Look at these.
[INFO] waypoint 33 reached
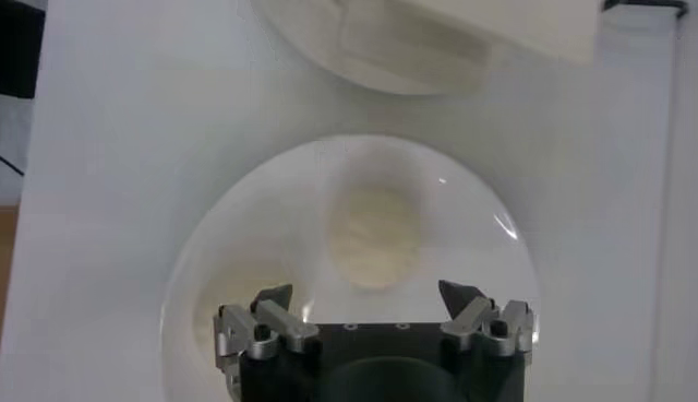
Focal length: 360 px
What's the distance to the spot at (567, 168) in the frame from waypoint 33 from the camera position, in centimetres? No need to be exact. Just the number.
36
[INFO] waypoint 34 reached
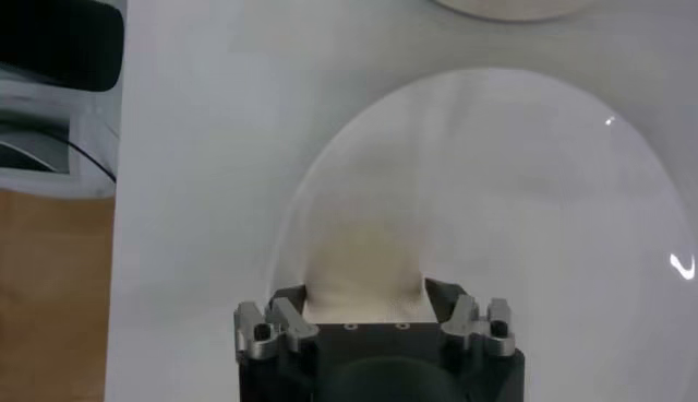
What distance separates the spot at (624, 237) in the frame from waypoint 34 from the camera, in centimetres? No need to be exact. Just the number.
27
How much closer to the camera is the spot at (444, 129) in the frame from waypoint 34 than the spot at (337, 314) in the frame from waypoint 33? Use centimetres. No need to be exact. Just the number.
5
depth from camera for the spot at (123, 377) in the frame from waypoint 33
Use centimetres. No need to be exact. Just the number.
26
